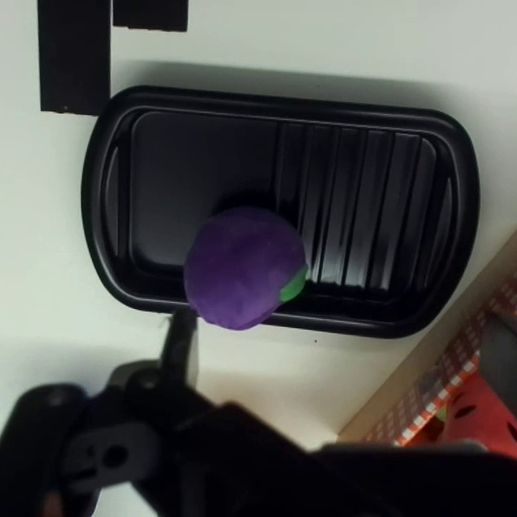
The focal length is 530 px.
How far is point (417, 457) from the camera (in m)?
0.095
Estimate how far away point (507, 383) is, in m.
0.145
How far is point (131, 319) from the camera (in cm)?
41.4
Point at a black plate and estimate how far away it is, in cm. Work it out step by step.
Pixel: (362, 169)
Edges: (82, 196), (475, 229)
Size in pixels = sqrt((475 - 82)^2 + (229 - 196)^2) = 394 px
Physical size: about 25.7 cm
Depth = focal length * physical size / size in pixels = 530 * 25.7 / 394 = 34.6 cm
